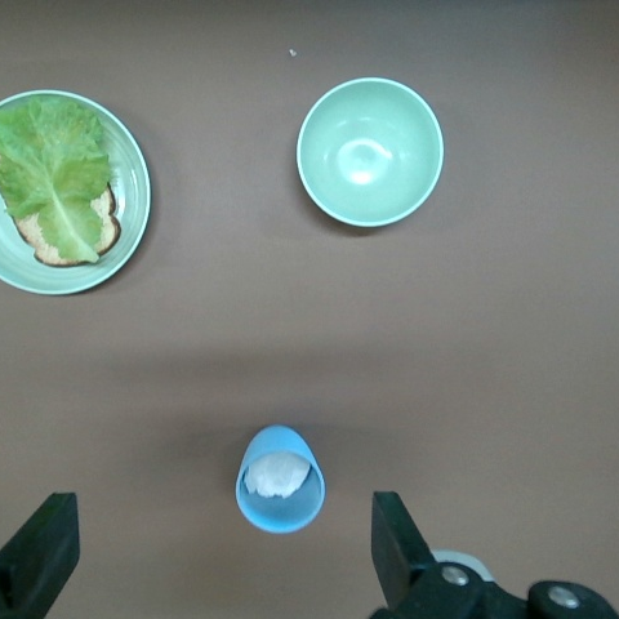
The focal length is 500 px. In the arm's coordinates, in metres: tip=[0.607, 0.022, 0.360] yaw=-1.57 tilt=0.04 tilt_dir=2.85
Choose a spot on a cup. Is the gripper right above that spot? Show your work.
Cup: at (275, 515)
Where the gripper would land: (252, 331)
Offset right in the image ≈ 0.020 m
Offset up in the image ≈ -0.165 m
Image right, in the arm's axes = (cos(yaw), sin(yaw)) = (cos(-1.57), sin(-1.57)) = (0.001, -1.000)
Image up, in the arm's axes = (-sin(yaw), cos(yaw)) = (1.000, 0.001)
Move = offset right · image right + offset up · image up = 0.020 · (0.001, -1.000) + (-0.165) · (1.000, 0.001) = (-0.165, -0.020) m
Target = tip + move = (0.607, 0.022) + (-0.165, -0.020) = (0.442, 0.002) m
Distance to move = √((-0.165)² + (-0.020)²) = 0.166 m
Lined up (within 0.02 m)? 0.166 ≥ 0.02, so no
